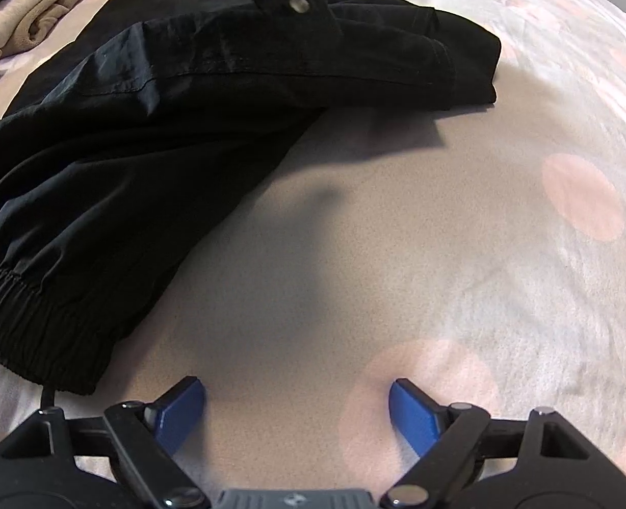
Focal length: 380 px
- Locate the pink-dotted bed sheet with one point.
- [481, 268]
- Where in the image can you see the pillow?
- I don't see the pillow anywhere in the frame.
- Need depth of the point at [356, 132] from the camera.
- Estimated at 0.216 meters.
